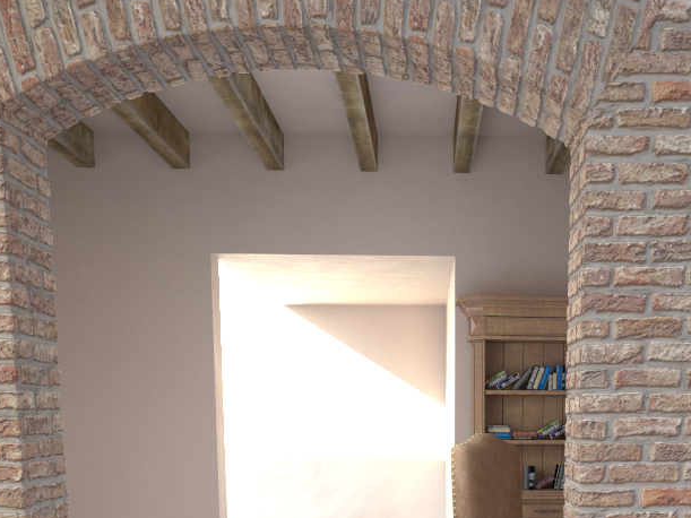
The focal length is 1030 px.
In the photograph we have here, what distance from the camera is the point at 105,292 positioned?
6379mm

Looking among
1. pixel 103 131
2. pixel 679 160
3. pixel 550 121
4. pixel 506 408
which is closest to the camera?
pixel 679 160

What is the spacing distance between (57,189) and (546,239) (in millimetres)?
2824

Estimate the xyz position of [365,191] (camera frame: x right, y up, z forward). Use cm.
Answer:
(13, 37, 635)

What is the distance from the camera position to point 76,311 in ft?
20.9

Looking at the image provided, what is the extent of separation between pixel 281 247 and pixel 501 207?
4.28ft

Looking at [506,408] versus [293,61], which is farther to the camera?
[506,408]

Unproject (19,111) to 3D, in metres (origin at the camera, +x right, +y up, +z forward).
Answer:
(-0.99, 0.41, 3.58)

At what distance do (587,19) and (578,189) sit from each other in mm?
486

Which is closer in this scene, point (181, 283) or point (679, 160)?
point (679, 160)

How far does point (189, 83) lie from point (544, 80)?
256 cm

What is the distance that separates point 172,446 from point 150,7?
3307 mm

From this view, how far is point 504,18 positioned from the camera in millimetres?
3415

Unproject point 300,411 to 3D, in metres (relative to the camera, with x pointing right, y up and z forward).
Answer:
(-0.41, -1.29, 9.12)

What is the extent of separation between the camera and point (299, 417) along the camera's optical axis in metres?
9.12

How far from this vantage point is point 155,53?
141 inches

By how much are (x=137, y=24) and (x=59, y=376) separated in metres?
1.16

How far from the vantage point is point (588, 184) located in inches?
131

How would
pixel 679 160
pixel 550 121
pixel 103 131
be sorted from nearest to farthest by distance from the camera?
pixel 679 160 → pixel 550 121 → pixel 103 131

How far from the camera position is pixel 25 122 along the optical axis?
144 inches

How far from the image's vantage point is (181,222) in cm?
640

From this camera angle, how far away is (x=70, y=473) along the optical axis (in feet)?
20.5

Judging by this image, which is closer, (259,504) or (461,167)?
(461,167)
